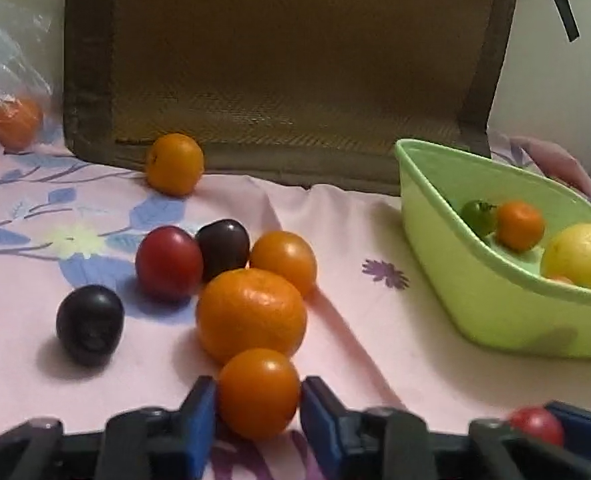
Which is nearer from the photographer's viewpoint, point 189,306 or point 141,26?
point 189,306

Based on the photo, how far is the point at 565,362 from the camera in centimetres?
23.3

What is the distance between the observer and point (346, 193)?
1.065ft

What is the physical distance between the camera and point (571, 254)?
0.253 meters

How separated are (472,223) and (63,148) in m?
0.282

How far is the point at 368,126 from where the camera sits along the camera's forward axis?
41.4 centimetres

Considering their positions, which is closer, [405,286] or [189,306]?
[189,306]

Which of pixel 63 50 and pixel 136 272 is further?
pixel 63 50

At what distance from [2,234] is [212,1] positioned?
220 mm

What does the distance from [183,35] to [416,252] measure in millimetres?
221

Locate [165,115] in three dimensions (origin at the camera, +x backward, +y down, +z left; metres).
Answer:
(-0.353, -0.093, 0.095)

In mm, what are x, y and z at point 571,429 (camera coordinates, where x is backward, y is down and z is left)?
(-136, 60, -92)

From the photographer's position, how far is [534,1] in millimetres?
421

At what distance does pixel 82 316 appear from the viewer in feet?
0.494

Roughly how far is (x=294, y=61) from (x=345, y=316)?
23.1cm

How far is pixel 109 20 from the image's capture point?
0.310m

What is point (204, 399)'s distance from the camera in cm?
11.8
